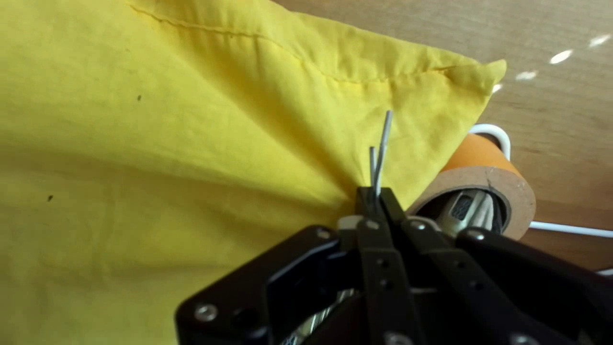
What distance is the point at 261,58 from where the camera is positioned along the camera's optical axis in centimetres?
19.1

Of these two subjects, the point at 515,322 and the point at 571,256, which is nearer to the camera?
the point at 515,322

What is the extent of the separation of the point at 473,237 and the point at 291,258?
0.062m

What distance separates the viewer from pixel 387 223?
134 millimetres

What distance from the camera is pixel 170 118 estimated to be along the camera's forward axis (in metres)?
0.189

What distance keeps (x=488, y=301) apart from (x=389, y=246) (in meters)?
0.035

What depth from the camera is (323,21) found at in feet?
0.690

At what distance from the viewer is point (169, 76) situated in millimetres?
190

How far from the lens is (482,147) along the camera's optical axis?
0.869 ft

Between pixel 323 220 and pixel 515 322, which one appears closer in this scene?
pixel 515 322

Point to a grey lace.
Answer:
[383, 144]

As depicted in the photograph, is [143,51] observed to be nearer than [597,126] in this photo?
Yes

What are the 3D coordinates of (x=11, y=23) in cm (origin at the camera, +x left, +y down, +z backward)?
(15.1, -7.6, -17.8)

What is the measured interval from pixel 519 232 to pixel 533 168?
69 mm

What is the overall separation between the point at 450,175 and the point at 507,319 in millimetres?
184

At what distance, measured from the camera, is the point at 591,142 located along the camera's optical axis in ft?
0.990

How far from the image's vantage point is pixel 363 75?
211 millimetres

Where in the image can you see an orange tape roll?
[479,153]

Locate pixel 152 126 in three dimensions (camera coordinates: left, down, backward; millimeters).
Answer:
(84, -25, -188)
